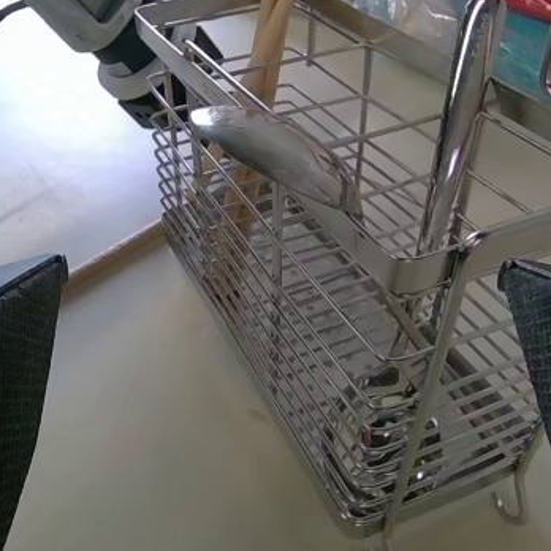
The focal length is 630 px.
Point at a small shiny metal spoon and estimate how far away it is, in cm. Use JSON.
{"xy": [271, 146], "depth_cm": 16.5}
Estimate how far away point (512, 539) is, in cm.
22.5
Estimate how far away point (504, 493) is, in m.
0.239
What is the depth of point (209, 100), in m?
0.231
